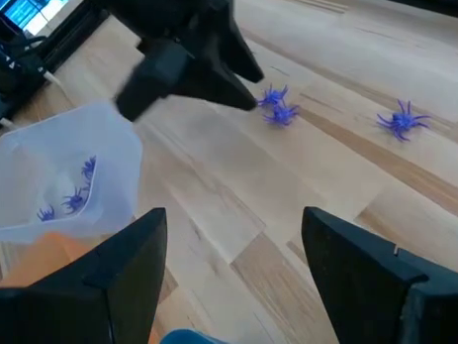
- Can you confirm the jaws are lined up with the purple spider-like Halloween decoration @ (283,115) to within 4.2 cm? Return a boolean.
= False
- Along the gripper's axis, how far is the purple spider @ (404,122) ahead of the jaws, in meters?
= 0.145
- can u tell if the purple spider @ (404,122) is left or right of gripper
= right
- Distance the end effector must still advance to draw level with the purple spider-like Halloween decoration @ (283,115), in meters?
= 0.199
